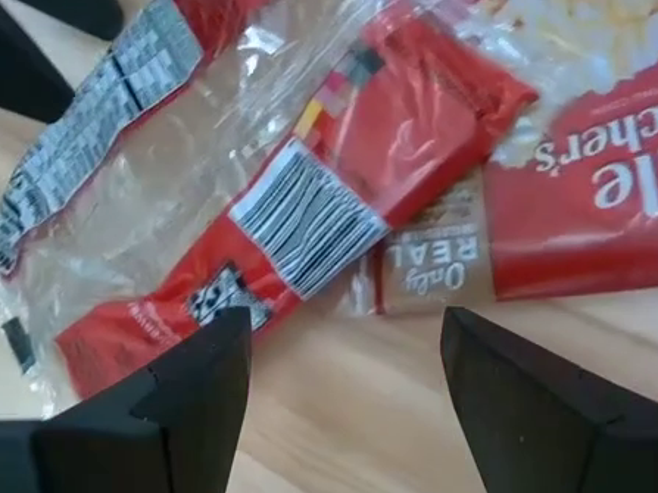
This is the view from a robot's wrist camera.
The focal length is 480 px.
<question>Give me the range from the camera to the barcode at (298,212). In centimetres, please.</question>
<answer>12.8 cm</answer>
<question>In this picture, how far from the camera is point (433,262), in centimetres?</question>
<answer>12.6 cm</answer>
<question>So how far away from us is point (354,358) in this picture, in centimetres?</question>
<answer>14.0 cm</answer>
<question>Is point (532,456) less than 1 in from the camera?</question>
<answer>no</answer>
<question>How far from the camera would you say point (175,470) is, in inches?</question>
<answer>2.4 in</answer>
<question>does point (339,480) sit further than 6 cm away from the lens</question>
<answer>yes</answer>
